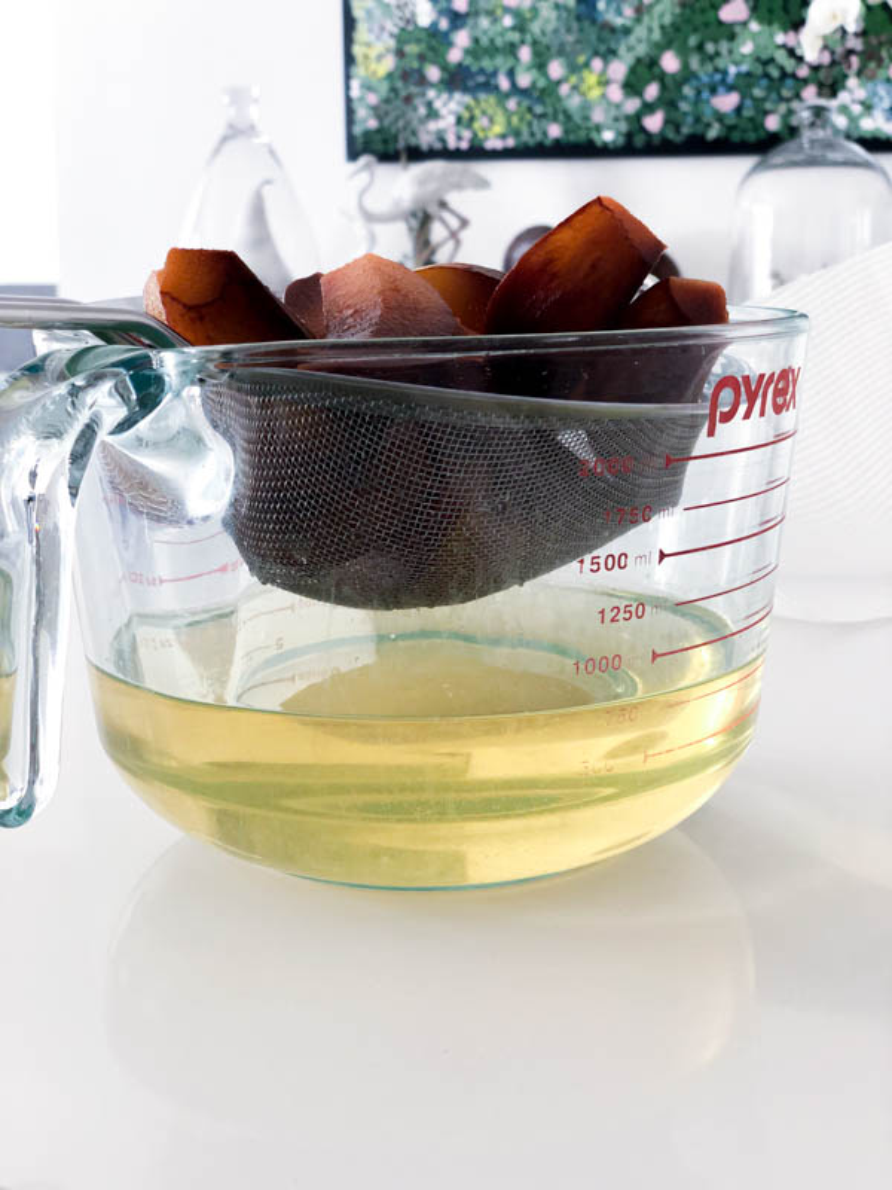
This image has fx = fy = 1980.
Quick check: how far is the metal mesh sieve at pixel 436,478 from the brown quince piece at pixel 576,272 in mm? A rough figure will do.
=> 88 millimeters
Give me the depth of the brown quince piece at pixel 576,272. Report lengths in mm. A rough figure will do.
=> 623 millimeters
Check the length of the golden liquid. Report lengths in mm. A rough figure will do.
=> 189 millimeters
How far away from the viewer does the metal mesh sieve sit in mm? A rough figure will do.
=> 586 millimeters
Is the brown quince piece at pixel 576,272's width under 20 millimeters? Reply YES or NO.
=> NO
